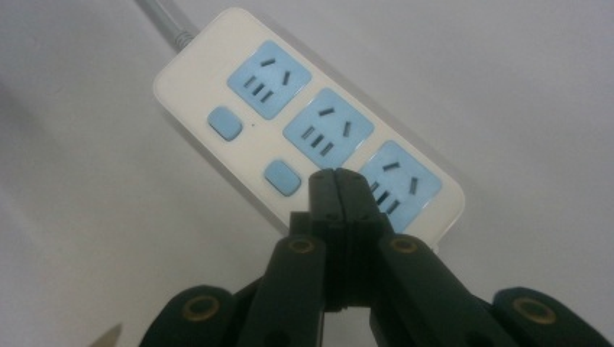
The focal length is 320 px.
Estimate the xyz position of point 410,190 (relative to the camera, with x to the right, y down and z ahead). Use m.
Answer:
(0.049, 0.008, 0.149)

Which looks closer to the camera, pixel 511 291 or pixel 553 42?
pixel 511 291

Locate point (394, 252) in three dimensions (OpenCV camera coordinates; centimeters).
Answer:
(1.9, 1.7, 6.9)

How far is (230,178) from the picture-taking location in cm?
18.8

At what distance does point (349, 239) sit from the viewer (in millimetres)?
78

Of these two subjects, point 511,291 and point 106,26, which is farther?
point 106,26

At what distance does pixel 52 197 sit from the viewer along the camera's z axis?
0.20m

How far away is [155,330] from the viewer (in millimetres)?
51

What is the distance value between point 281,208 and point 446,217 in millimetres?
78

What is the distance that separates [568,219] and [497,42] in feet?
0.36

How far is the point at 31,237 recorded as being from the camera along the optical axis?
0.19 metres

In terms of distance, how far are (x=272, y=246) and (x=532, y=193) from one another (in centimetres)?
14.8

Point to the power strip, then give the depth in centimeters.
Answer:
(304,126), 15.9 centimeters

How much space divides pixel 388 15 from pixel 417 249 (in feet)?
0.58

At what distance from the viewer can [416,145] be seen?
18.4 centimetres

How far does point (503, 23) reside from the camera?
0.19m

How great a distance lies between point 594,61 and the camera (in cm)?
18.4

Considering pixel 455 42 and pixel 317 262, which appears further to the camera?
pixel 455 42
